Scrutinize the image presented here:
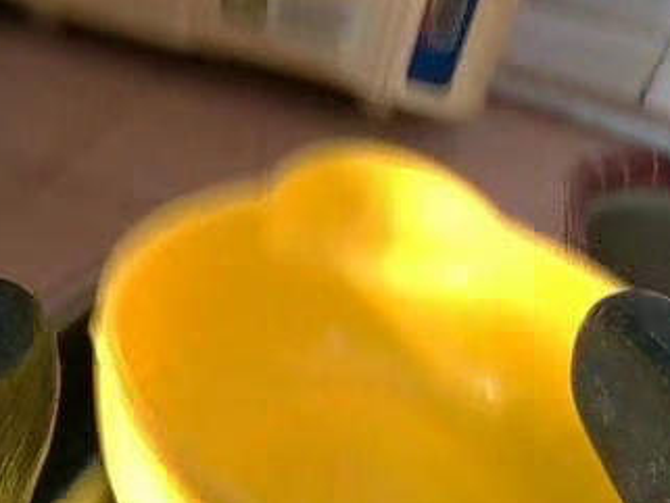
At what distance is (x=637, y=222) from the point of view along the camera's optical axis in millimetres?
414

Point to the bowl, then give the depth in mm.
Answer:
[372,403], 191 mm

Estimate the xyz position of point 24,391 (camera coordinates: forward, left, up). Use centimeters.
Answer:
(8.2, 3.2, -1.4)

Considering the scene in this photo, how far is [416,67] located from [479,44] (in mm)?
25

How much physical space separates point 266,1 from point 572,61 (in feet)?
0.742

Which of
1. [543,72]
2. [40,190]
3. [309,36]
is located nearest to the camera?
[40,190]

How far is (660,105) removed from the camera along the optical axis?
49.1 centimetres

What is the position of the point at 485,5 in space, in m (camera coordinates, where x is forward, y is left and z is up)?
(0.323, -0.056, 0.092)

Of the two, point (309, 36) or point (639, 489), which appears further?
point (309, 36)

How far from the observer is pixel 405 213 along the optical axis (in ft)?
0.662

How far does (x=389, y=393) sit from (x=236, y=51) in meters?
0.196

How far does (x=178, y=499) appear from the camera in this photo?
11.1 centimetres

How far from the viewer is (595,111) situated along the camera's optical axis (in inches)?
17.04

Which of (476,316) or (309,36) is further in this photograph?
(309,36)

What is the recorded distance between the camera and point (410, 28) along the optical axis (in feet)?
1.074

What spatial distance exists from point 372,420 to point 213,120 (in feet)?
0.609

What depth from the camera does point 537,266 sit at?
0.583 feet

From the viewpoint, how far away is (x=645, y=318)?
0.094 metres
